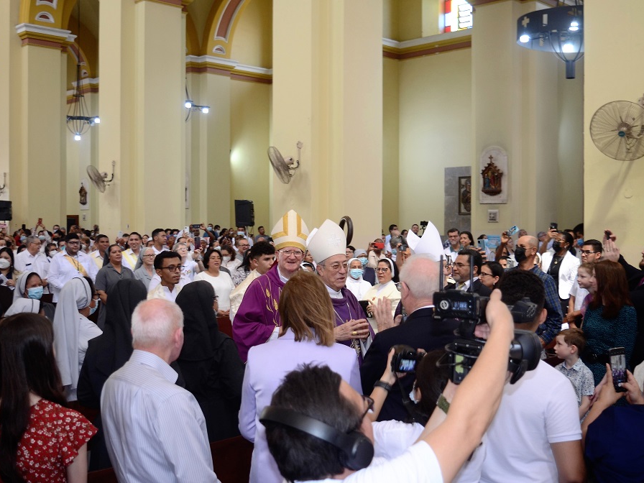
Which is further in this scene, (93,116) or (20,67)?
(93,116)

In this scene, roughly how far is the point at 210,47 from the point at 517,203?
11529 millimetres

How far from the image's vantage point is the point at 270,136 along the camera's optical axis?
24.7m

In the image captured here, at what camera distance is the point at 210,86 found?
22.1 m

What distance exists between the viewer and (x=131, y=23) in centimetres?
1528

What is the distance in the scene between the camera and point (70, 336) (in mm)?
4971

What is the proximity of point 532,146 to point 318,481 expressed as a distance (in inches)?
556

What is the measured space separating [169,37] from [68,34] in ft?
19.2

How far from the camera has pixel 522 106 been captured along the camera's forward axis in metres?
14.9

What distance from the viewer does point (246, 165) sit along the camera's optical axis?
80.3 ft

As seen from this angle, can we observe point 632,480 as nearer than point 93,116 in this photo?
Yes

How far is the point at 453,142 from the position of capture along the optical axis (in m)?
20.5

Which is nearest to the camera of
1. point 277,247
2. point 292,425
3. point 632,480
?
point 292,425

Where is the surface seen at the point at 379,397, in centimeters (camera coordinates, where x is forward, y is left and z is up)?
(249, -19, -53)

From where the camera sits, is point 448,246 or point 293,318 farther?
point 448,246

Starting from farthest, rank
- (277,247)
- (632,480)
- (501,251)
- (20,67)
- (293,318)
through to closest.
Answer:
(20,67) → (501,251) → (277,247) → (293,318) → (632,480)

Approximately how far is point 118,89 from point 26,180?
19.0 feet

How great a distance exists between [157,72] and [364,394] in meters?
13.2

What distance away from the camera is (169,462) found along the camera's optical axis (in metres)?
2.71

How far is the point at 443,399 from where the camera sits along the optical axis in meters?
1.83

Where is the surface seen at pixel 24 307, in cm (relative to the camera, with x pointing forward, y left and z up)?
(525, 212, -47)

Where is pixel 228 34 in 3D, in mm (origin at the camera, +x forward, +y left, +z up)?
(22427, 2845, 6318)

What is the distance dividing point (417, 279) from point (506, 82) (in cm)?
1287
